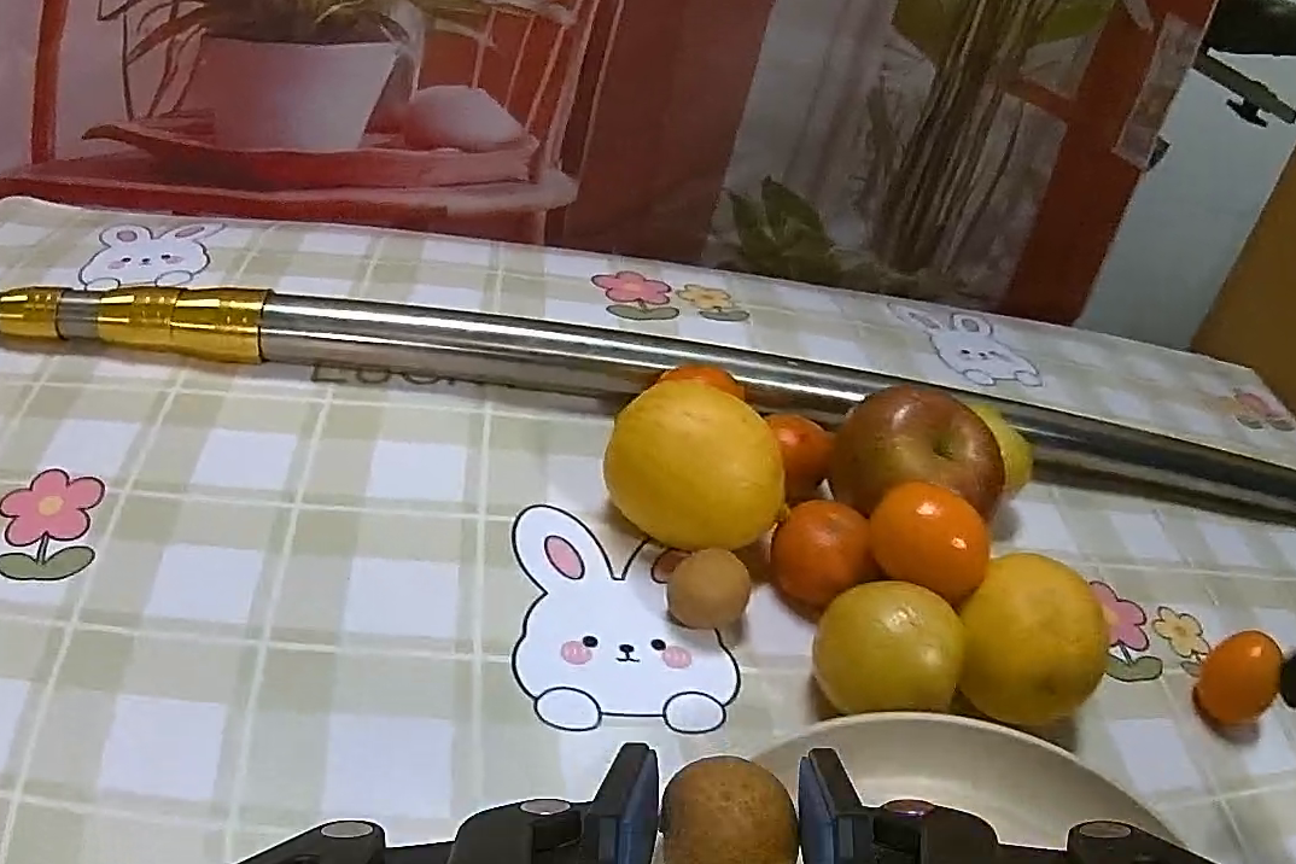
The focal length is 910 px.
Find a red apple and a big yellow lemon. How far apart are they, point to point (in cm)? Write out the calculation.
Red apple: at (910, 431), depth ≈ 31.1 cm
Big yellow lemon: at (695, 474), depth ≈ 29.0 cm
Gap across the image ≈ 7.7 cm
Depth gap = 31.1 - 29.0 = 2.1 cm
Distance = sqrt(gap across the image^2 + depth gap^2) = sqrt(7.7^2 + 2.1^2) = 8.0 cm
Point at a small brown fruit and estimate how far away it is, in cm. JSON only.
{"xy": [729, 823], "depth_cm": 14.4}
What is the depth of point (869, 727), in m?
0.246
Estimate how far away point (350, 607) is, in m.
0.264
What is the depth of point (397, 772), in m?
0.229
